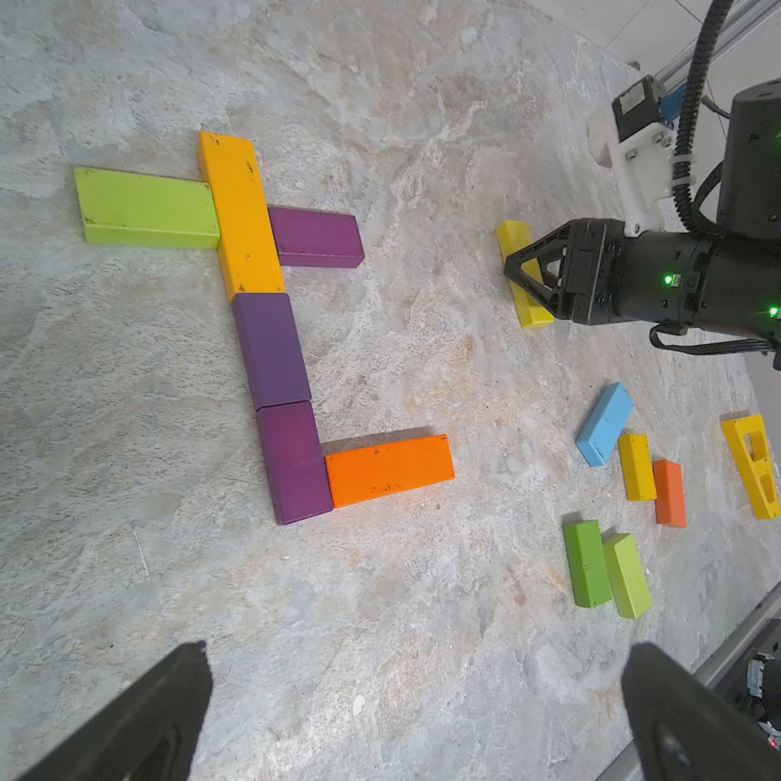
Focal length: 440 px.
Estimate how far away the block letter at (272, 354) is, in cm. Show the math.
Physical span ~ 5.9 cm
Endpoints: (259, 293), (283, 404)
Apparent span = sqrt((283 - 259)**2 + (404 - 293)**2) = 114 px
Distance = focal length * physical span / apparent span = 440 * 5.9 / 114 = 22.8 cm
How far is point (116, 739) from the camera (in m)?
0.066
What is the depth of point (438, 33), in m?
0.394
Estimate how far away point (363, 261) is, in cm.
29.7
